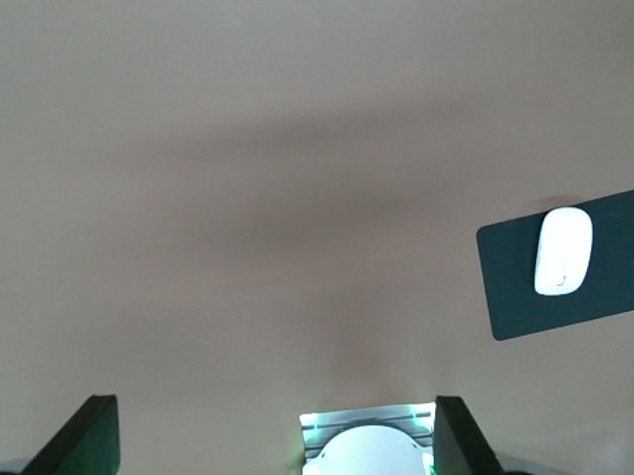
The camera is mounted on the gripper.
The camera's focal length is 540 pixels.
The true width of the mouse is 61 mm.
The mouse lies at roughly 596 mm from the camera.
